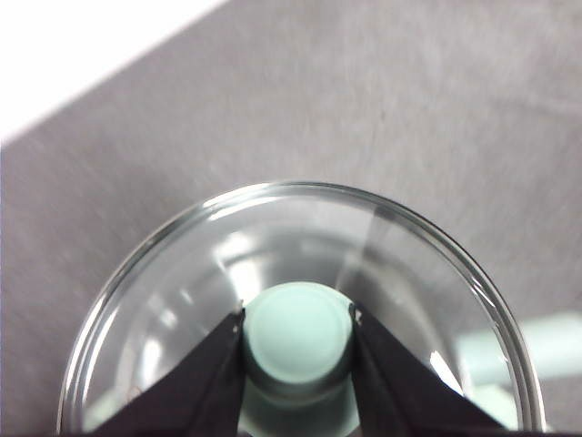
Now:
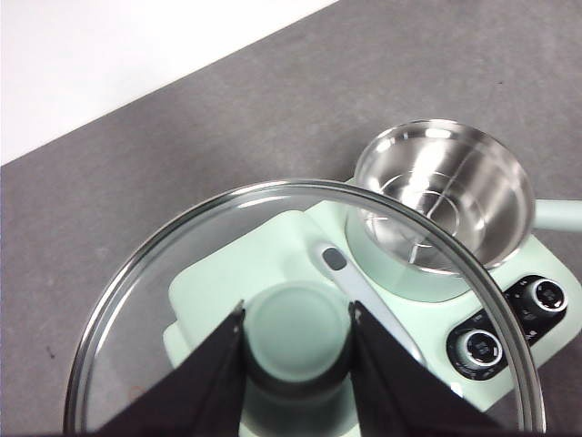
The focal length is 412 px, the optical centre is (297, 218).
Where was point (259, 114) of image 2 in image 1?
[48, 227]
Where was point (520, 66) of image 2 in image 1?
[403, 90]
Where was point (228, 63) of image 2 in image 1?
[2, 156]
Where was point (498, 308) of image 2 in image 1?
moved
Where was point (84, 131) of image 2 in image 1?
out of view
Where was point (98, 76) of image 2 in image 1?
out of view
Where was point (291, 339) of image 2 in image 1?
moved
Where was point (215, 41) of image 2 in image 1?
out of view
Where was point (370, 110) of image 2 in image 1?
[215, 188]
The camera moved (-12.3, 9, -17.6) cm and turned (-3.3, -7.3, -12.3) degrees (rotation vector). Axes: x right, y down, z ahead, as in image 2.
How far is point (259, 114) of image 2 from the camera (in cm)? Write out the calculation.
Same point in image 1: (48, 227)
Lens distortion: small
With the camera's turn undone = (48, 227) rotated by (3.3, 7.3, 12.3) degrees = (120, 159)
Disparity in x = 120 - 259 = -139 px
Pixels from centre = 120 - 297 = -177 px
Depth = (focal length * move right - pixels from centre * move ahead) / disparity = (412 * (-12.3) - (-177) * (-17.6)) / (-139) = (-5067.6 - 3115.2) / (-139) = -8182.8 / (-139) = 58.9 cm
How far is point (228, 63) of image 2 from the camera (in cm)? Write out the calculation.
Same point in image 1: (2, 156)
Lens distortion: small
With the camera's turn undone = (2, 156) rotated by (3.3, 7.3, 12.3) degrees = (92, 85)
Disparity in x = 92 - 228 = -136 px
Pixels from centre = 92 - 297 = -205 px
Depth = (focal length * move right - pixels from centre * move ahead) / disparity = (412 * (-12.3) - (-205) * (-17.6)) / (-136) = (-5067.6 - 3608) / (-136) = -8675.6 / (-136) = 63.8 cm
